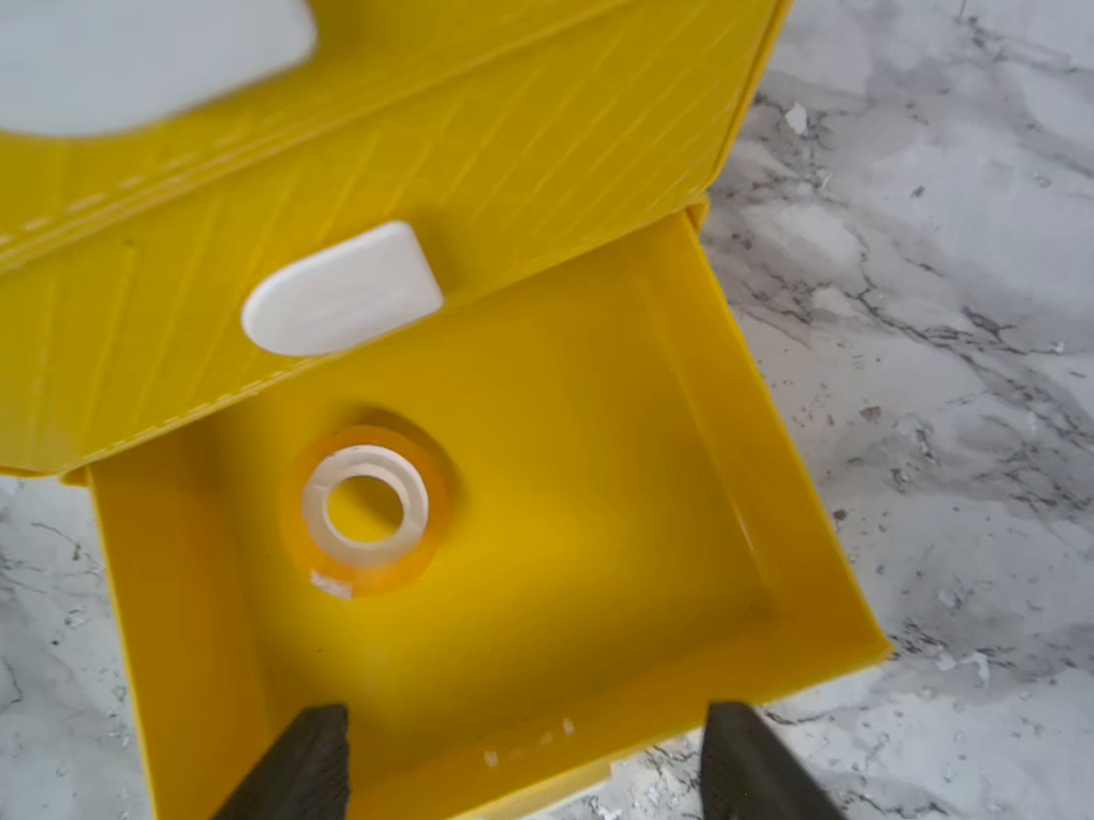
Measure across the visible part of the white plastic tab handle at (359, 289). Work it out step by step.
Real span ≈ 3.7 cm
Opposite edges: (249, 337), (426, 260)
Span in pixels = √((426 - 249)² + (337 - 260)²) = 193 px
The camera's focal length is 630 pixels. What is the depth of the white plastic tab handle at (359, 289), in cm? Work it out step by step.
Distance = focal length · real span / span in pixels = 630 · 3.7 / 193 = 12.1 cm
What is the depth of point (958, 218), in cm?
23.6
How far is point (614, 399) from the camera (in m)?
0.228
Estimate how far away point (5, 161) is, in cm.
7.5
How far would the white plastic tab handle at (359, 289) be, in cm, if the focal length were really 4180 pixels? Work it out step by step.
Distance = focal length · real span / span in pixels = 4180 · 3.7 / 193 = 80.1 cm
